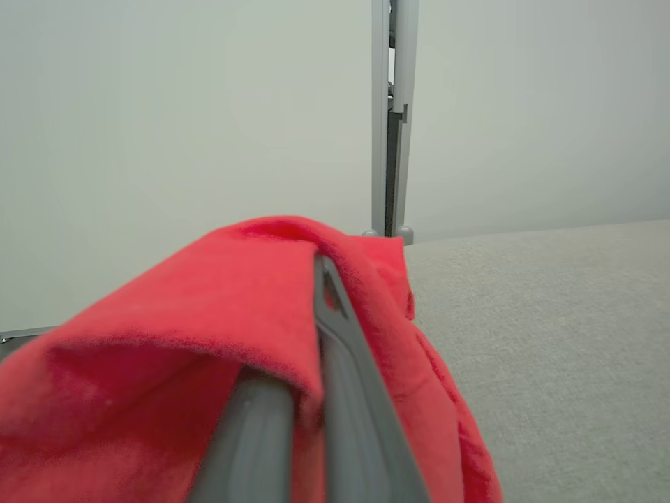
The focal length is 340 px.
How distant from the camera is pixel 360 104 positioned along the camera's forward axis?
62.7cm

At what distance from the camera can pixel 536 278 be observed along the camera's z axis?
38.4 centimetres

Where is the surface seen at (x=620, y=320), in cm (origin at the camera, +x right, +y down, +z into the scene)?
(25.9, 6.3, 31.6)

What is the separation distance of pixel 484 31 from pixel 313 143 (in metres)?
0.351

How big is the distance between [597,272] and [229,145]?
58.8 centimetres

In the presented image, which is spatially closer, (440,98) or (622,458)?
(622,458)

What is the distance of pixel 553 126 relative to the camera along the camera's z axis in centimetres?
69.5

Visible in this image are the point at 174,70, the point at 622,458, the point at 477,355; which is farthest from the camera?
the point at 174,70

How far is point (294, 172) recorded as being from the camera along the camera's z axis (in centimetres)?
67.2

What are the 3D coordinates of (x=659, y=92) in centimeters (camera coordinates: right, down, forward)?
(65.5, -32.0, 68.6)

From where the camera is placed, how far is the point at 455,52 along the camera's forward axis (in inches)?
23.63

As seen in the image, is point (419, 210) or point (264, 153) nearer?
point (264, 153)

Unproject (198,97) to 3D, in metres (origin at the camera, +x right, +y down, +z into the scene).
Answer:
(-0.240, -0.270, 0.576)

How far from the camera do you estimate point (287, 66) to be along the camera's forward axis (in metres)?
0.575

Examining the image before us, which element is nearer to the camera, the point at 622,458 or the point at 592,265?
the point at 622,458

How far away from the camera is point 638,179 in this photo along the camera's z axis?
792mm

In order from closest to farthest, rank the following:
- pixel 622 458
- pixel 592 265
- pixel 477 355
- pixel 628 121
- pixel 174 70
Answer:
pixel 622 458, pixel 477 355, pixel 592 265, pixel 174 70, pixel 628 121

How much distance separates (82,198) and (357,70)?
1.901 feet

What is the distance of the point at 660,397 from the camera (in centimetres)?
24.8

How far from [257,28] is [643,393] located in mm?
655

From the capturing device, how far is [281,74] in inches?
22.83

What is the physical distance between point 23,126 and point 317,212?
1.841 feet

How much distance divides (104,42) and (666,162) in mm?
1161
